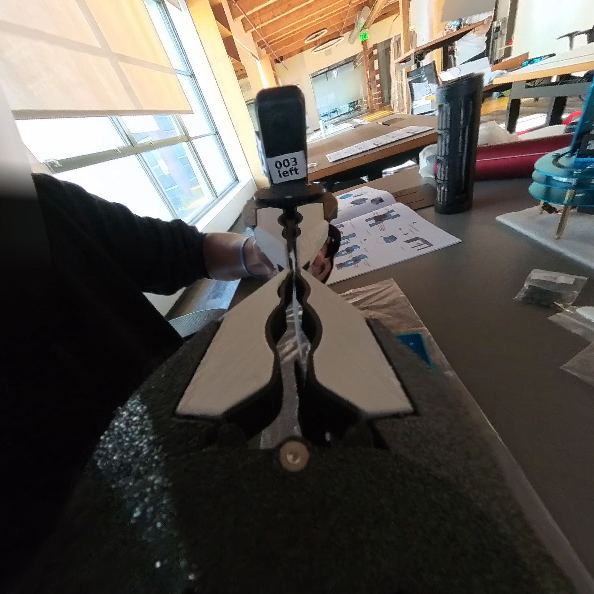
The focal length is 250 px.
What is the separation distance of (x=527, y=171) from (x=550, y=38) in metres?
6.58

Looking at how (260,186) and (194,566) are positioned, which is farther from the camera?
(260,186)

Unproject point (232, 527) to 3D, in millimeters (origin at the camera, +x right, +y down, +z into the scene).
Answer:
(-11, 39, 42)

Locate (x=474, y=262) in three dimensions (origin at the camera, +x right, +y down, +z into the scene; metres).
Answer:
(0.222, -0.043, 0.312)

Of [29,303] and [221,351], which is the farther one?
[29,303]

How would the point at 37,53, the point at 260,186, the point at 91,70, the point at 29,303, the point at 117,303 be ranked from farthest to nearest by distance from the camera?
the point at 260,186 → the point at 91,70 → the point at 37,53 → the point at 117,303 → the point at 29,303

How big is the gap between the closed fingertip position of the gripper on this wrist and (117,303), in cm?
30.1

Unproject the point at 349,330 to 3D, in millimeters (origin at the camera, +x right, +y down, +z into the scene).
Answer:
(19, 12, 90)

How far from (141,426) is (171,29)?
516.6 cm

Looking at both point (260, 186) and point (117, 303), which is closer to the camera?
point (117, 303)

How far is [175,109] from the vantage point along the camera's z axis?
9.163 feet

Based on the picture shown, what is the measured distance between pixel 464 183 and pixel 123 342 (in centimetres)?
55.2

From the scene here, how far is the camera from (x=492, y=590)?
36 mm

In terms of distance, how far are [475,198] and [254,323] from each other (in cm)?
51.6

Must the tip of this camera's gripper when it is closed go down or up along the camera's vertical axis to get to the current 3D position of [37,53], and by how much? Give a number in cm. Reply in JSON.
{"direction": "up", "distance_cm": 145.2}

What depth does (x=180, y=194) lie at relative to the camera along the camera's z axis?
3062 mm

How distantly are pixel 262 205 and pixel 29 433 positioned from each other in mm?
275

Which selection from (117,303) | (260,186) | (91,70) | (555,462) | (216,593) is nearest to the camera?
(216,593)

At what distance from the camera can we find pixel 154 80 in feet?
8.30

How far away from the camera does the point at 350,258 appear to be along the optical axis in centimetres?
41.3

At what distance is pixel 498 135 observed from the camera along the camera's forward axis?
0.51 metres

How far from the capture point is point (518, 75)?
1.50 m

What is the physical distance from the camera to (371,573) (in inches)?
1.49

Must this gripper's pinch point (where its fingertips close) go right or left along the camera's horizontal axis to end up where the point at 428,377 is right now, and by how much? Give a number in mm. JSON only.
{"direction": "right", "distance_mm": 39}

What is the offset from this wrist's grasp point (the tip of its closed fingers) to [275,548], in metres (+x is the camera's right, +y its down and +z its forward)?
(-0.003, 0.056, -0.112)

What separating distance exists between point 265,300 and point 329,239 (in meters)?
0.17

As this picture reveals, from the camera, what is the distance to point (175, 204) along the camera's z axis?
2923 mm
